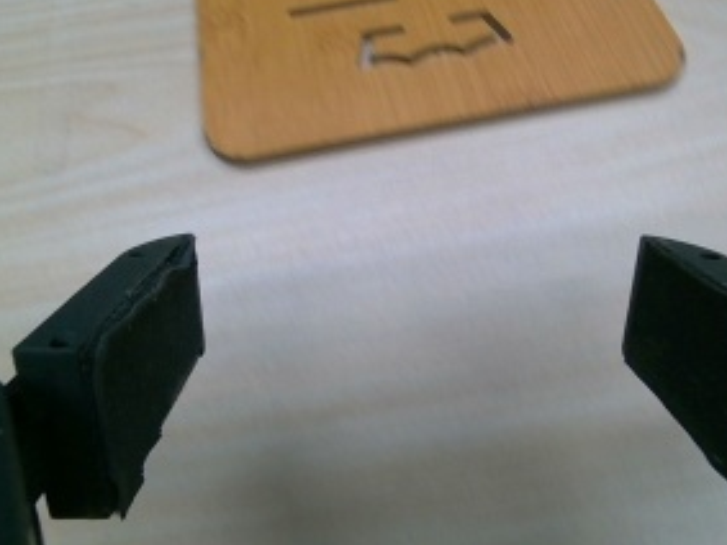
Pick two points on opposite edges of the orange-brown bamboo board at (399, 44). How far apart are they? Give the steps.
Actual size ≈ 14.8 cm
Edge pixels: (201, 44), (679, 44)
Apparent size = 679 − 201 = 478 px
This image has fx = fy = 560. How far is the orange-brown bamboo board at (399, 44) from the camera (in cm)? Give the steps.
Distance = focal length × actual size ÷ apparent size = 560 × 14.8 ÷ 478 = 17.3 cm
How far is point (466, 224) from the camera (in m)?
0.15
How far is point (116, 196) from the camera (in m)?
0.15
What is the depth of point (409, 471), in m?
0.12
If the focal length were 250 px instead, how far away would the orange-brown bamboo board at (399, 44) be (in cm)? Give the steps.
Distance = focal length × actual size ÷ apparent size = 250 × 14.8 ÷ 478 = 7.7 cm
